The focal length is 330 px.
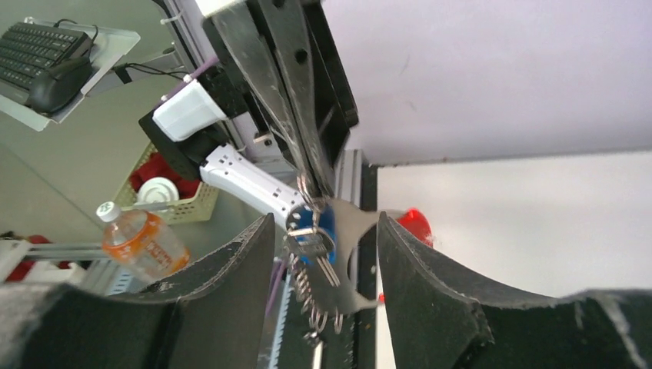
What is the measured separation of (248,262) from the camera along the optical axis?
0.320 ft

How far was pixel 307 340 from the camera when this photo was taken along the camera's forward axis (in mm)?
525

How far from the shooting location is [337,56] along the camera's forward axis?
0.218 m

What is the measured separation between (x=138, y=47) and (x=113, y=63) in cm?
20.5

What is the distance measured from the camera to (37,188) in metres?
1.353

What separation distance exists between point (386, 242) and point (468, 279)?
0.048 metres

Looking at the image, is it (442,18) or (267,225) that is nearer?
(267,225)

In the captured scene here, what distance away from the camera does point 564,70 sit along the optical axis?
0.616 meters

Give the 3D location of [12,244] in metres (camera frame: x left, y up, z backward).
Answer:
(0.716, -0.136, -0.744)

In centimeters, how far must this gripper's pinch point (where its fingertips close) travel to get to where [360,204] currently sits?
55.9

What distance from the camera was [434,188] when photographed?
69.3 centimetres

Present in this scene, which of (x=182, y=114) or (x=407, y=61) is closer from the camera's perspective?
(x=182, y=114)

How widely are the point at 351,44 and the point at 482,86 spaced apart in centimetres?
27.4

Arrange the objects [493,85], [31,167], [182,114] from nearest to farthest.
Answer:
[182,114]
[493,85]
[31,167]

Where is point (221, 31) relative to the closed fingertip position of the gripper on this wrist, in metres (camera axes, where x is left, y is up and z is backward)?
(0.059, 0.104, -0.037)

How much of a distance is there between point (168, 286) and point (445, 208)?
640 mm

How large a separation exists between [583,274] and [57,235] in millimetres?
2045

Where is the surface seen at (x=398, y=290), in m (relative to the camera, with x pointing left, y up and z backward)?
(-0.022, -0.033, -0.104)

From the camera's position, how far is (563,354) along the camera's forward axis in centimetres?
3.7

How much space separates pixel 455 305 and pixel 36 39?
786mm

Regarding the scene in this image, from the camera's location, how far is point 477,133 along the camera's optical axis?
0.738 metres

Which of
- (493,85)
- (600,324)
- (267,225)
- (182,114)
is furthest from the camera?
(493,85)

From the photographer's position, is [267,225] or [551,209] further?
[551,209]

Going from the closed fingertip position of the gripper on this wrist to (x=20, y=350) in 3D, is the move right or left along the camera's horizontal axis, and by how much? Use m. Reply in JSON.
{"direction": "left", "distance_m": 0.026}

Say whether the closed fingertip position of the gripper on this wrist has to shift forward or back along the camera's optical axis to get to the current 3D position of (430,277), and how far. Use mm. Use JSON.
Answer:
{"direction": "back", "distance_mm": 69}

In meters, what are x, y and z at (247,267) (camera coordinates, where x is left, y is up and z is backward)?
(0.023, -0.024, -0.096)

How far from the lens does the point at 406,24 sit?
59.0 centimetres
